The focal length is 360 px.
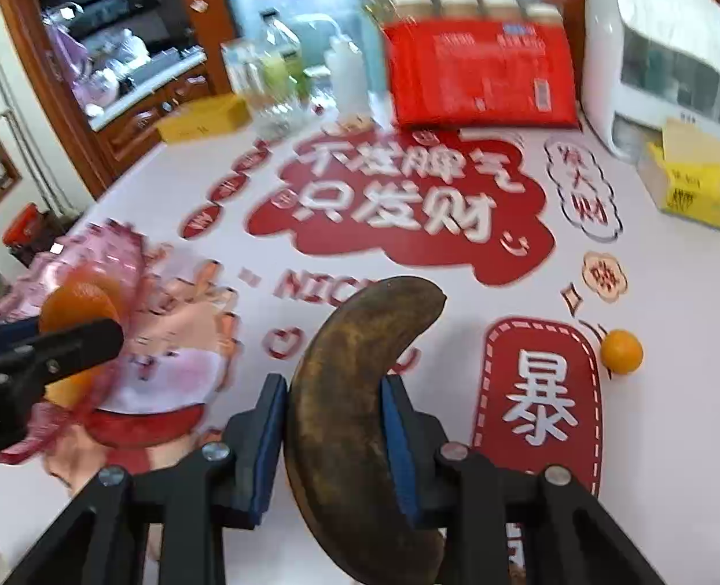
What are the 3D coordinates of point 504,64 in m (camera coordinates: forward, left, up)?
(0.379, -0.202, 0.307)

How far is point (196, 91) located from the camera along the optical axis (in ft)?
4.853

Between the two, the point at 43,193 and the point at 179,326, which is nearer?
the point at 179,326

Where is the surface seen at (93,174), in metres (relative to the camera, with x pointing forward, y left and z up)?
(0.991, 0.986, 0.447)

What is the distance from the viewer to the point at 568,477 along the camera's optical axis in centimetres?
6.4

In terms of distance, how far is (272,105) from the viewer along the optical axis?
486 millimetres

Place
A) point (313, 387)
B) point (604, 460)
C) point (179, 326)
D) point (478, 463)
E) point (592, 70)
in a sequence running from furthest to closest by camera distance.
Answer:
point (592, 70) > point (179, 326) > point (604, 460) > point (313, 387) > point (478, 463)

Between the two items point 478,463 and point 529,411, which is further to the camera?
point 529,411

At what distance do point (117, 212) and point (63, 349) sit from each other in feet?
1.559

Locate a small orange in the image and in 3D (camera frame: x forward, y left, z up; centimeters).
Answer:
(621,351), at (19.8, -18.7, -4.1)

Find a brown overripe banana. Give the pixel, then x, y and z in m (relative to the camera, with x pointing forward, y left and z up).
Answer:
(361, 415), at (0.105, -0.001, -0.038)

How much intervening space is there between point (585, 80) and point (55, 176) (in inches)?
68.60

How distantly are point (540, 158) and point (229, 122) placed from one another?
1.648 ft

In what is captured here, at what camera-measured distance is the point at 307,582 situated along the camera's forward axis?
0.156 metres

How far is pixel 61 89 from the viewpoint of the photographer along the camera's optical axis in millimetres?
733

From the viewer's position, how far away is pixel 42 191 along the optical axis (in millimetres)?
981

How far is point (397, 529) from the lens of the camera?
0.089 meters

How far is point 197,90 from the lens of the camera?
1.478 m

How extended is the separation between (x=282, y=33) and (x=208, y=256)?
0.436m
